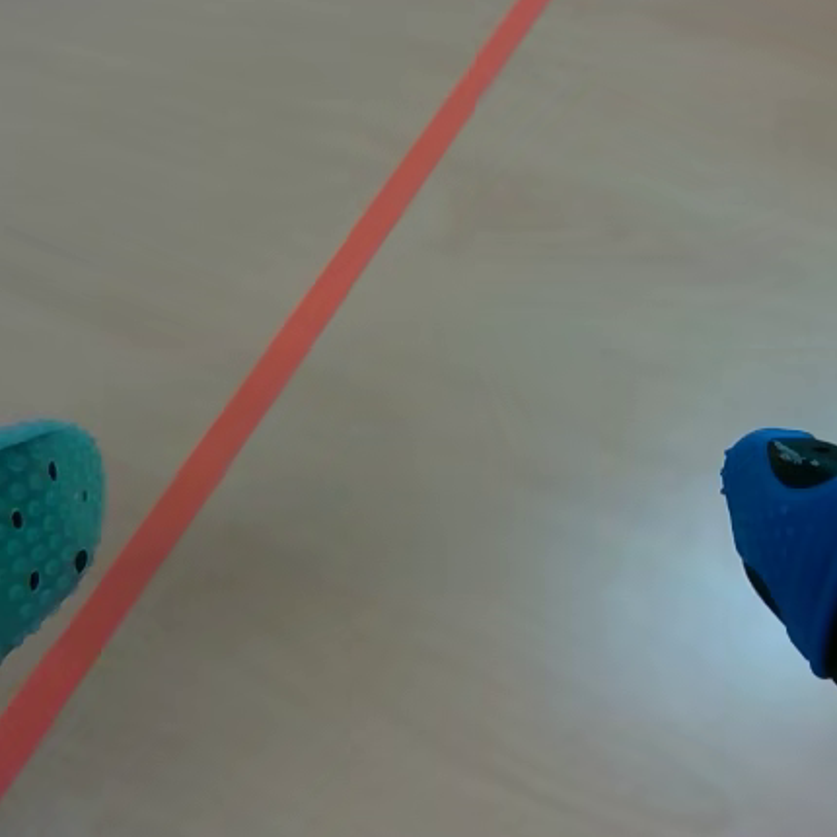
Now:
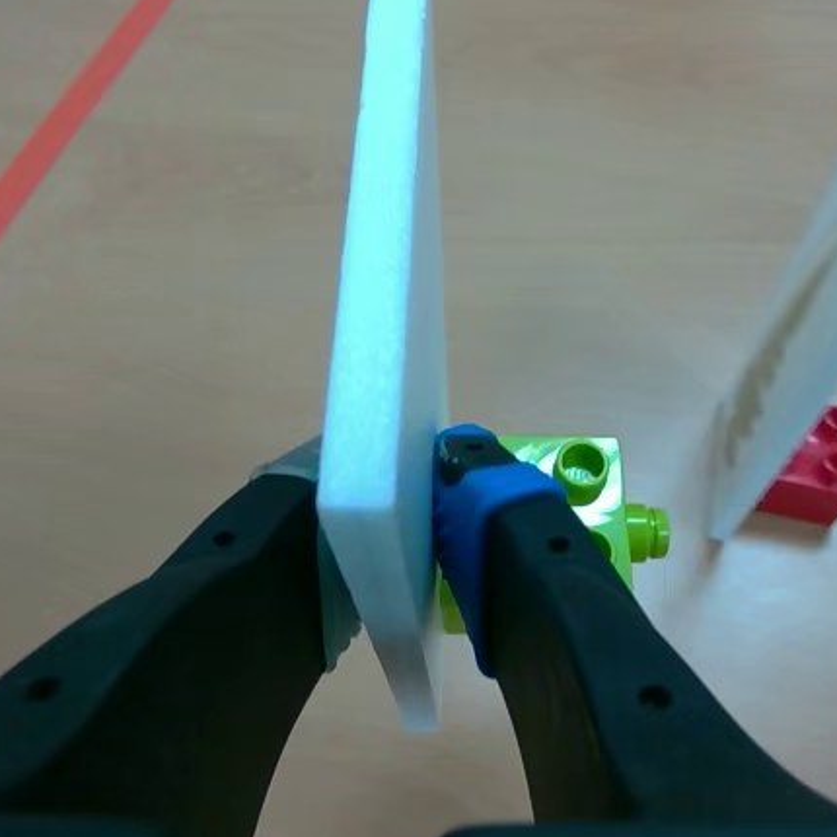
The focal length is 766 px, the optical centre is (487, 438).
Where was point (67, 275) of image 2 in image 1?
[433, 294]
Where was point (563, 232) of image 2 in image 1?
out of view
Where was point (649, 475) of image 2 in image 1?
out of view
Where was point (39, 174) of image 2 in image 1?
[410, 197]
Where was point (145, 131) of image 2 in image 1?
[497, 168]
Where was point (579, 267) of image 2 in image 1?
out of view
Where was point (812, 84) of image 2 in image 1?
out of view
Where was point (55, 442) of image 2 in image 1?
[425, 438]
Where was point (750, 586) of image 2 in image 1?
out of view
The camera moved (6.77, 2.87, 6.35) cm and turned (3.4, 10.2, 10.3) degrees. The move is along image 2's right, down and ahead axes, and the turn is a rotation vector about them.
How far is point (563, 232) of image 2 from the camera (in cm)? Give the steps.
In image 1: out of view, so can't triangulate
Depth ~ 31.6 cm
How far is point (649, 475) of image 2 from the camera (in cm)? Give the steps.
In image 1: out of view, so can't triangulate
Depth ~ 25.7 cm
